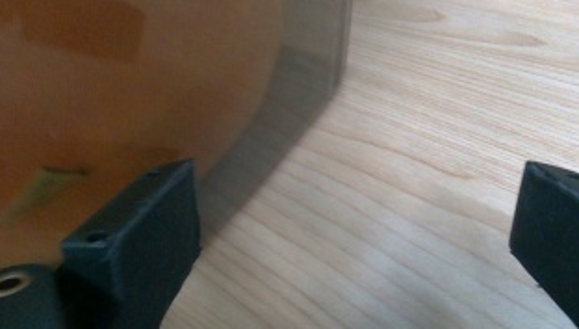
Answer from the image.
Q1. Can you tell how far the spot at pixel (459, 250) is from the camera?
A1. It's about 12.6 centimetres away.

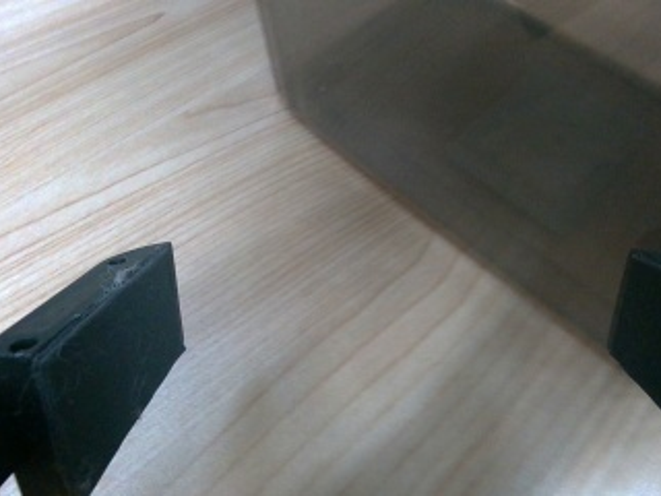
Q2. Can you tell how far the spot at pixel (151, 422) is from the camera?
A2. It's about 11.9 centimetres away.

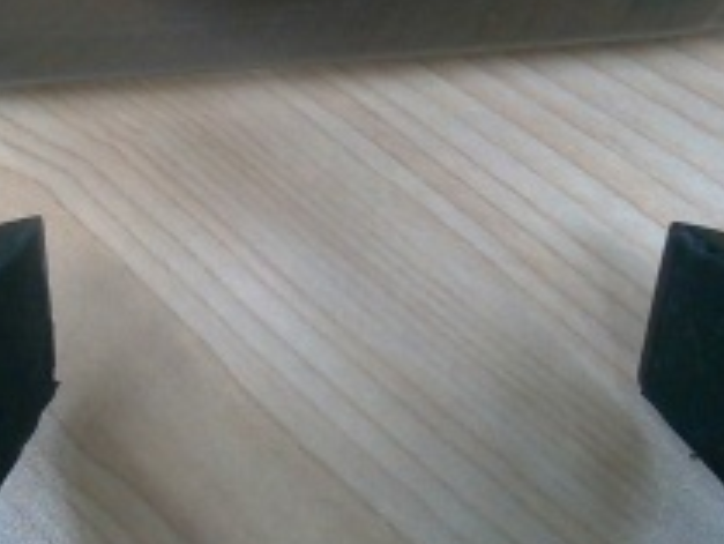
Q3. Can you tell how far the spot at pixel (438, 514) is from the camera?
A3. It's about 10.2 centimetres away.

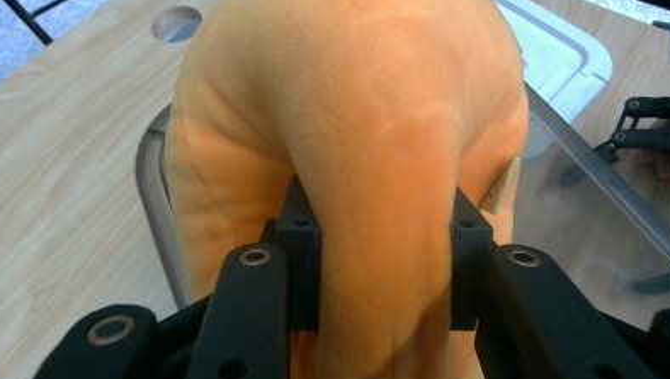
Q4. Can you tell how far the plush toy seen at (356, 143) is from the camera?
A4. It's about 7.5 centimetres away.

